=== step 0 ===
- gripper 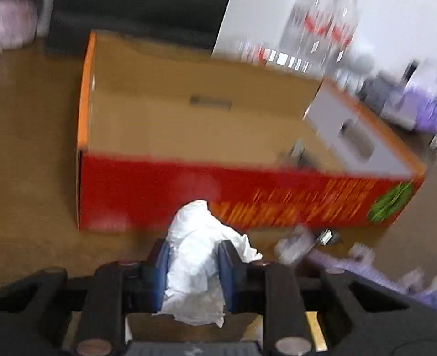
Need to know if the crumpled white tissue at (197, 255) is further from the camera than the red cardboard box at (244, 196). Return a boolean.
False

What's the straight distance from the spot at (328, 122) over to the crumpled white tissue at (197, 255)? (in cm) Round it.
I get 38 cm.

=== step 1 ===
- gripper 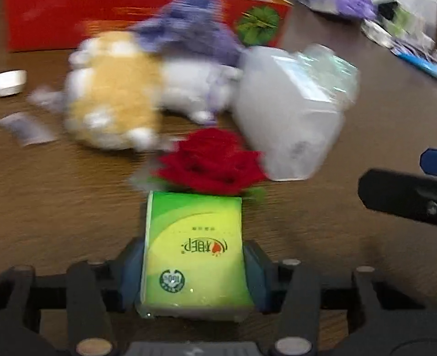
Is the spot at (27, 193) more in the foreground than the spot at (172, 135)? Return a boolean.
True

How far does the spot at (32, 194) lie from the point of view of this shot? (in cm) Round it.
I'd estimate 18 cm.

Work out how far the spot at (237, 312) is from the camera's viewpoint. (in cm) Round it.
Roughly 13 cm.

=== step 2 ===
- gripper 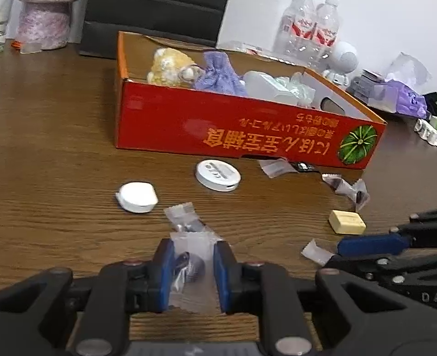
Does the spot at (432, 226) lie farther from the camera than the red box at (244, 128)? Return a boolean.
False

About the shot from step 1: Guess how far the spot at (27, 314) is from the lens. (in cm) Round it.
I'd estimate 7 cm.

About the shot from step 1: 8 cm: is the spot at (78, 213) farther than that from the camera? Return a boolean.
True

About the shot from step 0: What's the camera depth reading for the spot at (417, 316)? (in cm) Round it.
7 cm.

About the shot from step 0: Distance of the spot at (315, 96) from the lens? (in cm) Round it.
I'd estimate 49 cm.

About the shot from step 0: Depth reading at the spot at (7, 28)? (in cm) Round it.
The depth is 40 cm.

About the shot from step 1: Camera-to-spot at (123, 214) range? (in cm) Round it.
It's 19 cm away.

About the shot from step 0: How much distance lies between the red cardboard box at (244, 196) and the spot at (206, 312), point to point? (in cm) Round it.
That's roughly 12 cm.

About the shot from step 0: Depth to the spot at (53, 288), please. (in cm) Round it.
That's 8 cm.

